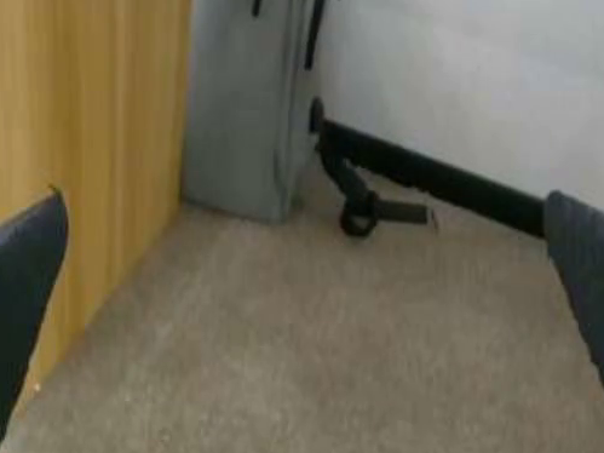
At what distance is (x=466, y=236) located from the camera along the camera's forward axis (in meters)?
0.960

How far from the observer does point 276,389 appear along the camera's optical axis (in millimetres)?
670

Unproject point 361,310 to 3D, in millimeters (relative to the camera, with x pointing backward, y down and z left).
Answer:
(-792, 84, -78)

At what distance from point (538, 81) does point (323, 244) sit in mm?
379

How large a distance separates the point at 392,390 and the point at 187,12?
434mm

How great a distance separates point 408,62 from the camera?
96.3 cm

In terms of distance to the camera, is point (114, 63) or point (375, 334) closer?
point (114, 63)

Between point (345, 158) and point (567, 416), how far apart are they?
459 millimetres

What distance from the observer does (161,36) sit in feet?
2.262

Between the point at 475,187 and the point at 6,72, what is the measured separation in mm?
753

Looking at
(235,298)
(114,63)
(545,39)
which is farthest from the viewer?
(545,39)

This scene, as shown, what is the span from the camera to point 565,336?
0.834 meters

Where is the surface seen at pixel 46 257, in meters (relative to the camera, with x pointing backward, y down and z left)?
(-0.103, 0.004, 0.046)

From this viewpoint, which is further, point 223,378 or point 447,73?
point 447,73

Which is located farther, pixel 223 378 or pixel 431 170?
pixel 431 170

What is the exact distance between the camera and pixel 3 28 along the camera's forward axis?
0.429 meters

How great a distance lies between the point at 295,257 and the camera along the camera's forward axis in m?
0.843

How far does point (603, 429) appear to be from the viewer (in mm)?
729

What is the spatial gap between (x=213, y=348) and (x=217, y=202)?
0.732ft

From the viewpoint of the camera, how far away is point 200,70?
2.681ft

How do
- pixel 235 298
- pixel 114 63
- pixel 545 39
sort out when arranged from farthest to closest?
pixel 545 39 → pixel 235 298 → pixel 114 63

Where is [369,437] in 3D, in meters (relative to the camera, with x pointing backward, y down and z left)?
(-0.648, 0.172, -0.073)

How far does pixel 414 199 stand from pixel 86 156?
578 mm
